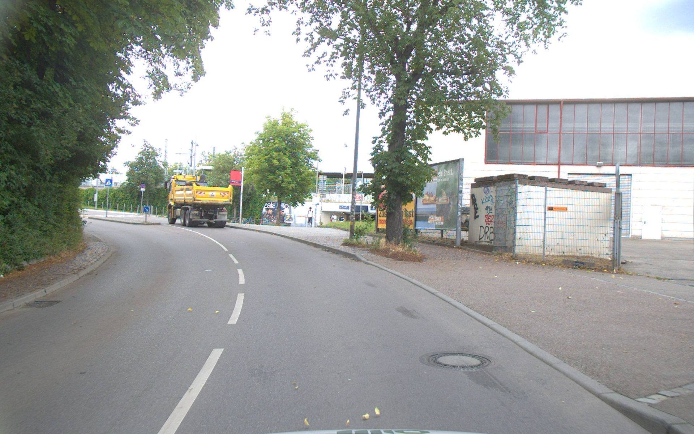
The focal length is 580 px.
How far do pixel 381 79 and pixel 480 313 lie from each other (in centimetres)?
1073

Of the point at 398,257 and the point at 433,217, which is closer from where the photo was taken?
the point at 398,257

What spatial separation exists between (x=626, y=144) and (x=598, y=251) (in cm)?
2029

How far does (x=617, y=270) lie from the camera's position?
1757 cm

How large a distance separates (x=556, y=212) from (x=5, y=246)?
55.7 ft

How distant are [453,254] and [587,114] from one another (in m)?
24.8

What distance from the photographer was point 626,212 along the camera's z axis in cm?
3882

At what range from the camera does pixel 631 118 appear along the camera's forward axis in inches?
1525

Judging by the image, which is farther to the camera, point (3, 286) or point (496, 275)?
point (496, 275)

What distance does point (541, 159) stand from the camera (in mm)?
40260

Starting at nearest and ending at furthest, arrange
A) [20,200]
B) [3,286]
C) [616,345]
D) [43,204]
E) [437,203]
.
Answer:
[616,345]
[3,286]
[20,200]
[43,204]
[437,203]

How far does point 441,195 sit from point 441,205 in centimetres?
39

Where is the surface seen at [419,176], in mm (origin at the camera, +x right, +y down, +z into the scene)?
(2132, -1130, 18731)

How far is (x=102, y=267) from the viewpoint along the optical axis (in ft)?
52.7

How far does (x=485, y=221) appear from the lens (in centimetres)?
2220

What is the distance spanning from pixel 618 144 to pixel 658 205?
14.9ft

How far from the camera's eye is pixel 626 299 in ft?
34.3

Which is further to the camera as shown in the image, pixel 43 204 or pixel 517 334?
pixel 43 204

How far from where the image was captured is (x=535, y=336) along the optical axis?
7.23 m

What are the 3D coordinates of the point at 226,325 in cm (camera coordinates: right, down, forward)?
(-175, 147, 807)

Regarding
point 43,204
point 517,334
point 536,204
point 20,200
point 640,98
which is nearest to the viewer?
point 517,334

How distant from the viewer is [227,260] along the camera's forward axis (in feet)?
58.5

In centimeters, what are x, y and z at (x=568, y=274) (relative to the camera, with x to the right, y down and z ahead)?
(551, 149, 1489)
